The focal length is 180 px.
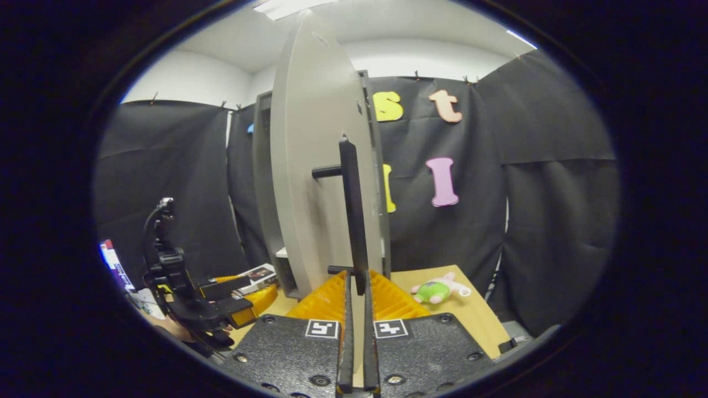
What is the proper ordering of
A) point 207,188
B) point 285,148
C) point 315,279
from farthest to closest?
point 207,188
point 315,279
point 285,148

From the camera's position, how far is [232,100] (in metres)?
1.03

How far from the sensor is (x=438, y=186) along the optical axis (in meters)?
0.99

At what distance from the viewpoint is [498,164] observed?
0.87 meters

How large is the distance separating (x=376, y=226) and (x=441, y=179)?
0.75m

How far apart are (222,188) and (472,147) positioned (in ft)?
5.78

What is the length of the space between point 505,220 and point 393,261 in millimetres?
841

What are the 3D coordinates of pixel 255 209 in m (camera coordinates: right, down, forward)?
(-0.679, 0.047, 1.086)

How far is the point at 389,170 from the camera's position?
3.462ft

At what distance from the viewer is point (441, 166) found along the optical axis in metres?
0.98

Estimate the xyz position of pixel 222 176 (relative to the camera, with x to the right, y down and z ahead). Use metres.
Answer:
(-0.981, -0.229, 1.045)

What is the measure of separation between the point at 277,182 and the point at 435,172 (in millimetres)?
1050

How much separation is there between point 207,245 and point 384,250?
1.12 m

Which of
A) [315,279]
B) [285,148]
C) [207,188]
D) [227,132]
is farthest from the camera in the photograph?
[227,132]

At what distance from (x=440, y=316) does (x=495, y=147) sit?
4.332 feet

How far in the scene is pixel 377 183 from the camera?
48.4 cm

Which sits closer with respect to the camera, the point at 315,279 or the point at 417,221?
the point at 315,279

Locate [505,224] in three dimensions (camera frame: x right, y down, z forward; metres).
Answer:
(1.026, 0.161, 0.874)

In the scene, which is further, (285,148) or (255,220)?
(255,220)

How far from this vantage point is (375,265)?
0.42m

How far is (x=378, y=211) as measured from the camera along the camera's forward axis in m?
0.49

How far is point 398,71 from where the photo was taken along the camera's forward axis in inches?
39.79

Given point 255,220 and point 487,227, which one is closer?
point 487,227
